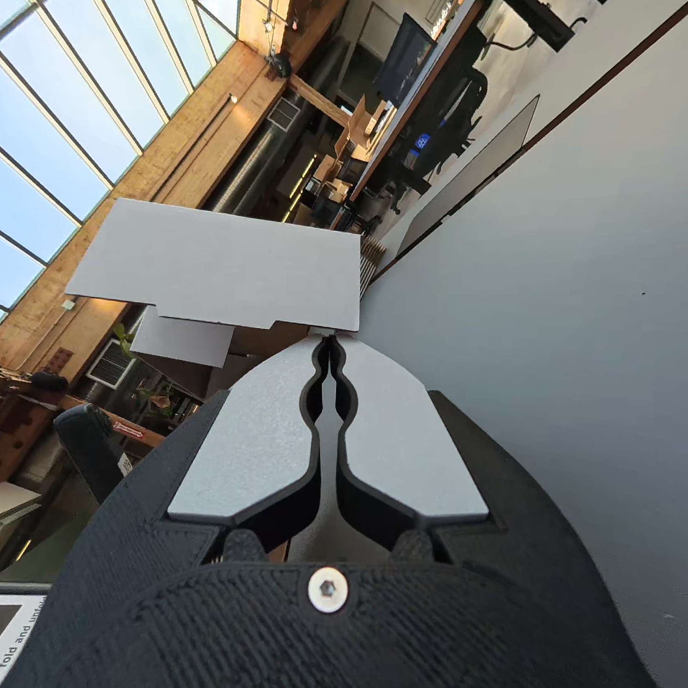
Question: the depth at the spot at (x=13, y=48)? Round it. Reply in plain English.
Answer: The spot at (x=13, y=48) sits about 3.98 metres away.

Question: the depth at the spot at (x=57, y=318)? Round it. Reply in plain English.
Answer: The spot at (x=57, y=318) sits about 4.76 metres away.

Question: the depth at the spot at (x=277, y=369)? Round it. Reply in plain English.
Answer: The spot at (x=277, y=369) sits about 0.10 metres away.

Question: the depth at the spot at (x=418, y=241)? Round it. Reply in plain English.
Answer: The spot at (x=418, y=241) sits about 0.54 metres away.

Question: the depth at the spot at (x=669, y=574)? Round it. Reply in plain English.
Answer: The spot at (x=669, y=574) sits about 0.10 metres away.

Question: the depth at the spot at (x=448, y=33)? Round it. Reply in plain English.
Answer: The spot at (x=448, y=33) sits about 1.60 metres away.

